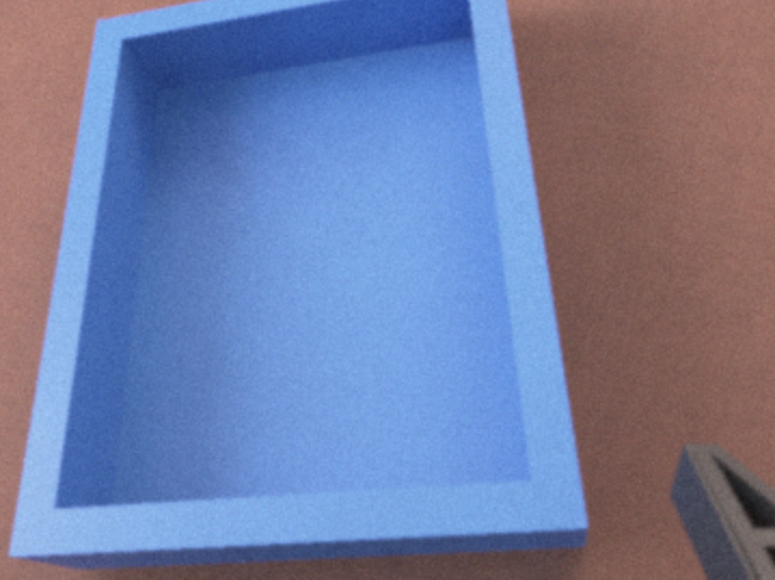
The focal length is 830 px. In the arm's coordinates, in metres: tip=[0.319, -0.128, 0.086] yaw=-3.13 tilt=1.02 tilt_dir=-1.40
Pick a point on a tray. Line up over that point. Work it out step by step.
Tray: at (303, 287)
Going straight down, the gripper lands at: (331, 513)
Offset right in the picture ≈ -0.012 m
Offset up in the picture ≈ 0.051 m
Picture right, in the arm's axes = (cos(yaw), sin(yaw)) = (cos(-3.13), sin(-3.13)) = (-1.000, -0.012)
Picture up, in the arm's axes = (-sin(yaw), cos(yaw)) = (0.012, -1.000)
Move = offset right * picture right + offset up * picture up = -0.012 * (-1.000, -0.012) + 0.051 * (0.012, -1.000) = (0.013, -0.051) m
New position = tip + move = (0.319, -0.128) + (0.013, -0.051) = (0.332, -0.179) m
Distance to move = sqrt(0.013^2 + (-0.051)^2) = 0.053 m
Lined up to begin with (within 0.02 m)? 0.053 >= 0.02, so no
